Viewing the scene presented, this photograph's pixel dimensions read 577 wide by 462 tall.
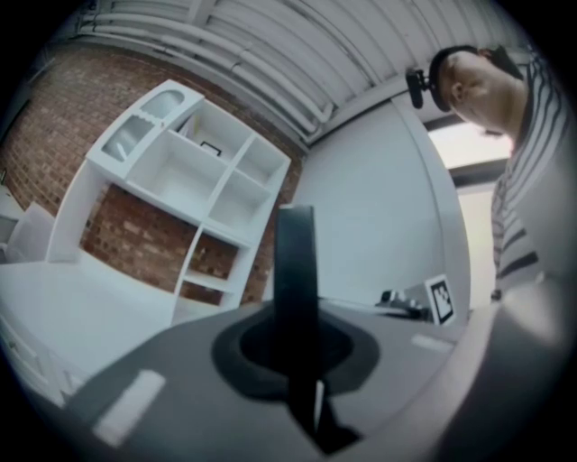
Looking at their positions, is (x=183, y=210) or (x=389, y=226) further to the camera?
(x=389, y=226)

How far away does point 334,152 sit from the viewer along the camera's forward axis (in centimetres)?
113.3

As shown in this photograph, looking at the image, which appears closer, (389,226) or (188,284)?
(389,226)

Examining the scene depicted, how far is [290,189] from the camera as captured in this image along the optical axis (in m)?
1.28

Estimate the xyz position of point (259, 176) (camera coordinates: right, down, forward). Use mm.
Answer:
(-235, -423, 990)

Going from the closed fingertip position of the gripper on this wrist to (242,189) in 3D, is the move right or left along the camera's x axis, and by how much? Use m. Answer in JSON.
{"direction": "left", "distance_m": 0.302}

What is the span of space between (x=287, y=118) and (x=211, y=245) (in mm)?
1371

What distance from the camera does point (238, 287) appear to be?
0.62 m

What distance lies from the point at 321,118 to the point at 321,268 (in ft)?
4.22

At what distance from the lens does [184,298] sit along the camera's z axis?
0.62 meters

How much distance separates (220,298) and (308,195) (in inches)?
41.17

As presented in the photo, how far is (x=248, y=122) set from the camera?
105.5cm

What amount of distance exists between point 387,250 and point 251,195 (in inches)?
32.70

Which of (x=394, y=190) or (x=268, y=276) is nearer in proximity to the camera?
(x=394, y=190)

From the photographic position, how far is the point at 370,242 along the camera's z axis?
59.9 centimetres

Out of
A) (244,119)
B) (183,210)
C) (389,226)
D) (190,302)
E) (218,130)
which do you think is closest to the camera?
(183,210)

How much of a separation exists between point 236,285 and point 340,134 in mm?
1606

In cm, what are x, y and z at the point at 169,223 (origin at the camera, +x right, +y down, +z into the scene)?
(-72.8, -4.8, 66.8)

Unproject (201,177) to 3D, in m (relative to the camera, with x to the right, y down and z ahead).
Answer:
(-0.563, -0.345, 0.745)

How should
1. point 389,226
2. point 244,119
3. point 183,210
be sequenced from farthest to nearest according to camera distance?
point 244,119, point 389,226, point 183,210

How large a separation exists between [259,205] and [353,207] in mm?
606

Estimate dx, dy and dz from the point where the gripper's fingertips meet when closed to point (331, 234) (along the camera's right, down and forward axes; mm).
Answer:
(243, -36, 690)

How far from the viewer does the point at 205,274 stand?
74.4cm

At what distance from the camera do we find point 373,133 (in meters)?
0.85

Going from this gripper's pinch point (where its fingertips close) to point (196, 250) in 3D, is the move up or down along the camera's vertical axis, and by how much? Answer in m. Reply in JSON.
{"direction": "down", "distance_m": 0.068}

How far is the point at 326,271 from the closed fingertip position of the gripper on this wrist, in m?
0.66

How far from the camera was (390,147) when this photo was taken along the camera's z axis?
690 millimetres
